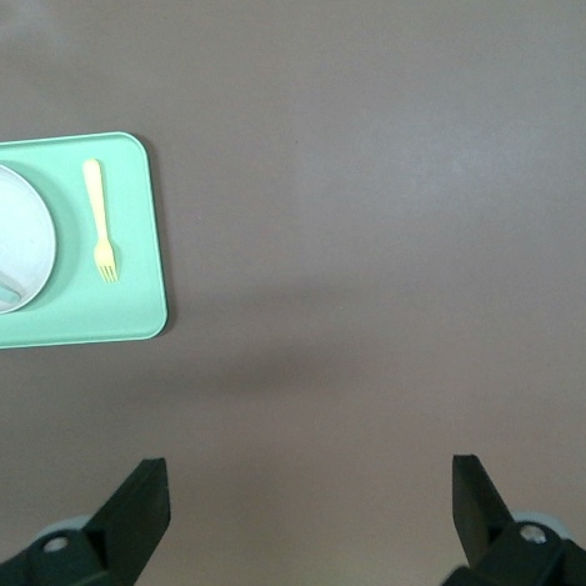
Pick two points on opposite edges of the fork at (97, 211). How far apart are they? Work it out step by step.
Physical size ≈ 15.7 cm
Opposite edges: (89, 159), (108, 281)
Size in pixels = √((108 - 89)² + (281 - 159)²) = 123 px
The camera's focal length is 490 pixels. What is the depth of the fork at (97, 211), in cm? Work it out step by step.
Distance = focal length × physical size / size in pixels = 490 × 15.7 / 123 = 62.5 cm
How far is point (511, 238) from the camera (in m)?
0.60
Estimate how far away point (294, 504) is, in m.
0.67
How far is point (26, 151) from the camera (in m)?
0.61
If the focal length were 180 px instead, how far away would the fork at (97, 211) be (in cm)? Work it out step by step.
Distance = focal length × physical size / size in pixels = 180 × 15.7 / 123 = 23.0 cm
